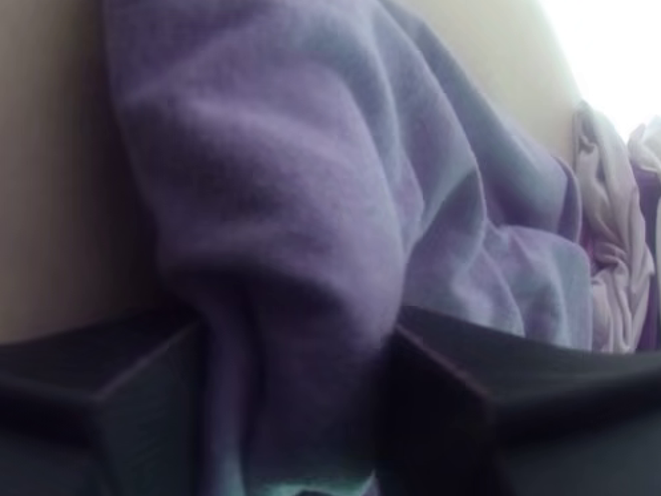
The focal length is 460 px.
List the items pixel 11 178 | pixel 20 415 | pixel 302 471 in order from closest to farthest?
pixel 20 415
pixel 11 178
pixel 302 471

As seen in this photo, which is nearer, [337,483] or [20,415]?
[20,415]

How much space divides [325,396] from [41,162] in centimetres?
6.1

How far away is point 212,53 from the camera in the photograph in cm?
6.9

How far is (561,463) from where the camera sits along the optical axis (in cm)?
3.9

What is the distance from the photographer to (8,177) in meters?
0.058

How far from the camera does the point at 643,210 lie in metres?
0.296

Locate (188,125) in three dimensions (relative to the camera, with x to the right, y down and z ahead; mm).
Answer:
(-22, -19, 67)

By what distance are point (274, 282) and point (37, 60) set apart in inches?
2.11

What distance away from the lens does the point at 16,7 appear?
2.11 inches

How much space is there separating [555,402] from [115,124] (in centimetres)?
7.7

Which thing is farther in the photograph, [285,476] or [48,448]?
[285,476]

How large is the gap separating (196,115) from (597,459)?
0.234ft

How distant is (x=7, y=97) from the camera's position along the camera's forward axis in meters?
0.056

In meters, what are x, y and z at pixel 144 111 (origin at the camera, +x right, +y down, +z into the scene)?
(-0.030, -0.022, 0.068)

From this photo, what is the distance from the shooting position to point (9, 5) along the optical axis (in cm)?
5.3

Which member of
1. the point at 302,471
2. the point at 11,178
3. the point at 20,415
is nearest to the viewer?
the point at 20,415

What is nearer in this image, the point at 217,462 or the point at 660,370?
the point at 660,370

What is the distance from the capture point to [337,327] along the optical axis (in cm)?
7.2

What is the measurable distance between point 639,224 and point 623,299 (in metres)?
0.072

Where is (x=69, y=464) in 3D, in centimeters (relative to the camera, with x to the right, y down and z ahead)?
(-2.4, 2.2, 3.5)

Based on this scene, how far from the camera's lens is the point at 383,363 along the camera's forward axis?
0.075 meters

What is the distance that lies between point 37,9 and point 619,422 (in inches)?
4.01
